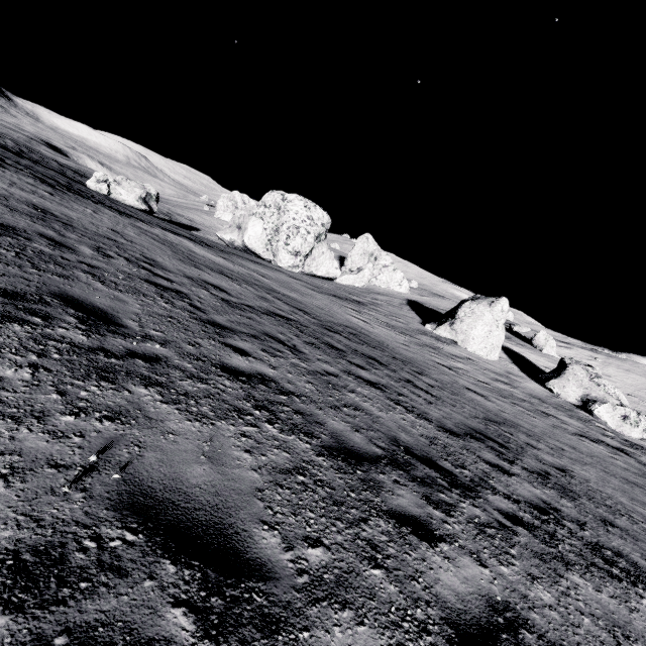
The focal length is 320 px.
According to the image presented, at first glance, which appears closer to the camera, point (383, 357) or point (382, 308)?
point (383, 357)

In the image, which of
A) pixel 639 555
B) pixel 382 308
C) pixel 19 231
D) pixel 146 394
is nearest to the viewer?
pixel 146 394

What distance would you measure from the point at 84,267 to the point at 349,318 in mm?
13013

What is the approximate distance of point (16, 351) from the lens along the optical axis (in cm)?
331

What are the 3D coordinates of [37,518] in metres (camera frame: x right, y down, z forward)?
(-1.73, 1.19, 1.96)

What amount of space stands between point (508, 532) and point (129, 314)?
6606 mm

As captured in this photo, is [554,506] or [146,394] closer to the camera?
[146,394]

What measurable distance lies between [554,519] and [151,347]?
721 centimetres

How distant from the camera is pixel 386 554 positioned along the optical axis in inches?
117

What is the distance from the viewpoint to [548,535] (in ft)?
16.0

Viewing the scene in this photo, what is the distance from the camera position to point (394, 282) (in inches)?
1863

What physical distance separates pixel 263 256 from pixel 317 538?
32828 millimetres

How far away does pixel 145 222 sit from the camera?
1909 centimetres

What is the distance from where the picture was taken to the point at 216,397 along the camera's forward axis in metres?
4.23

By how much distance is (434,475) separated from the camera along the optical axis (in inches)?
197

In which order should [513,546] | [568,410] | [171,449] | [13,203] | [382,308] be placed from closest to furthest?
[171,449] → [513,546] → [13,203] → [568,410] → [382,308]

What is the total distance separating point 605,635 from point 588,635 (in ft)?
1.02

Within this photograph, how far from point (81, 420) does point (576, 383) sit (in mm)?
26197

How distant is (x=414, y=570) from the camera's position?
2.94 meters

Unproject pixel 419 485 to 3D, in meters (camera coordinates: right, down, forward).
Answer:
(1.34, 2.26, 4.50)

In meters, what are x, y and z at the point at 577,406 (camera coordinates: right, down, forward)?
(16.11, 5.27, 20.42)

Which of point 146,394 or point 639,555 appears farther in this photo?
point 639,555

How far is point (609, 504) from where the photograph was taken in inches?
311
